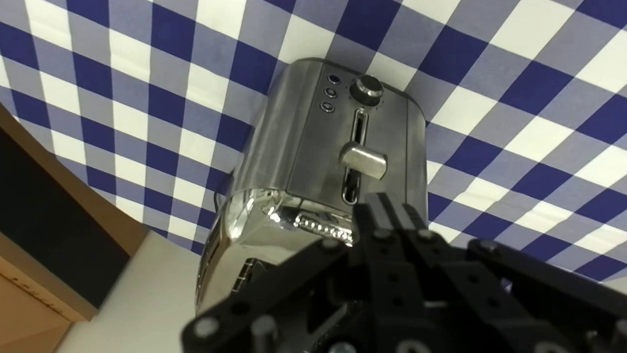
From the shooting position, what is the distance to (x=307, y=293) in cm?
10.2

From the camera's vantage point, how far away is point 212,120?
400mm

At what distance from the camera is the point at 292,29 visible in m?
0.318

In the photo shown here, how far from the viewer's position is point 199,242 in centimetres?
56.7

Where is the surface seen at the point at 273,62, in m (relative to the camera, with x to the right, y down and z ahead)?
(-0.037, -0.107, 0.342)

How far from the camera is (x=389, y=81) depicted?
0.334 metres

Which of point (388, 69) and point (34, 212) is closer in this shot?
point (388, 69)

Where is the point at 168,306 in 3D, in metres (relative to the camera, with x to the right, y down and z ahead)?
(-0.360, 0.322, 0.902)

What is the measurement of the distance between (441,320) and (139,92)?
0.392 meters

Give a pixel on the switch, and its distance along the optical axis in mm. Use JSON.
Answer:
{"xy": [363, 161], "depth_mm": 240}

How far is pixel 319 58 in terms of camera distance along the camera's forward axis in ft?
1.060

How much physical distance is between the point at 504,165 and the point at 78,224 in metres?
0.872

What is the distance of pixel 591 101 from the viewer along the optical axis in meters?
0.316

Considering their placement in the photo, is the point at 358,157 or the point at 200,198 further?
the point at 200,198

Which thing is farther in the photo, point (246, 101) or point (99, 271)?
point (99, 271)

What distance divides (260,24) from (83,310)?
83.9 centimetres

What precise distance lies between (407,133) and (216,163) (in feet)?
0.819

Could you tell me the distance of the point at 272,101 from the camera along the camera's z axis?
297 millimetres
